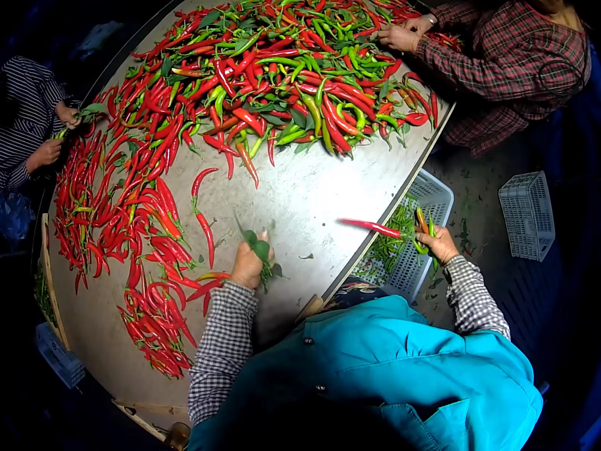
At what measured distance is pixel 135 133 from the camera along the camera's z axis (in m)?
0.57

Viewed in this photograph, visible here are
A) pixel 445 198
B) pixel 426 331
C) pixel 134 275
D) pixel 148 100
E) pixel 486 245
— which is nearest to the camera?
pixel 426 331

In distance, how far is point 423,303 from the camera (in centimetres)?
127.4

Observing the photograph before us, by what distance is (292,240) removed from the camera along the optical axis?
22.11 inches

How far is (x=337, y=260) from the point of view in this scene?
559 millimetres

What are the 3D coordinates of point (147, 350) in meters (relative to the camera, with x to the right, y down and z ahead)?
(-0.497, 0.402, 0.544)

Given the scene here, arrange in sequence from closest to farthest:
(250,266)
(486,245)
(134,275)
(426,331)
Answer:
(426,331), (250,266), (134,275), (486,245)

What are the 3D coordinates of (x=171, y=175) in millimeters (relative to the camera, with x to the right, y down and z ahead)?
(-364, -142, 570)

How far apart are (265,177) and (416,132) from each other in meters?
0.42

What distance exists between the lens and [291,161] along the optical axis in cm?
55.7

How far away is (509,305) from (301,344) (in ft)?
7.54

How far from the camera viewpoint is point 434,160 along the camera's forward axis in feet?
4.35

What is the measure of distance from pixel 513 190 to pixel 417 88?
1.33 metres

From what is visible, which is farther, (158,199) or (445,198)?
(445,198)

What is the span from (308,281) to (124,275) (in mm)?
580

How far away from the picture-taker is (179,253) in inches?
21.64

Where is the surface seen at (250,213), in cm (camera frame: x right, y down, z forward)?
(-12.4, -2.8, 56.4)

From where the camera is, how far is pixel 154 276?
0.57 m

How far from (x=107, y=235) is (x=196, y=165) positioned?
1.210ft

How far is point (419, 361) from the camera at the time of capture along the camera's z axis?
18.7cm

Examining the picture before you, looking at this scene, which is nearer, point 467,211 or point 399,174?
point 399,174

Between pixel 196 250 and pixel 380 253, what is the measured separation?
0.99m
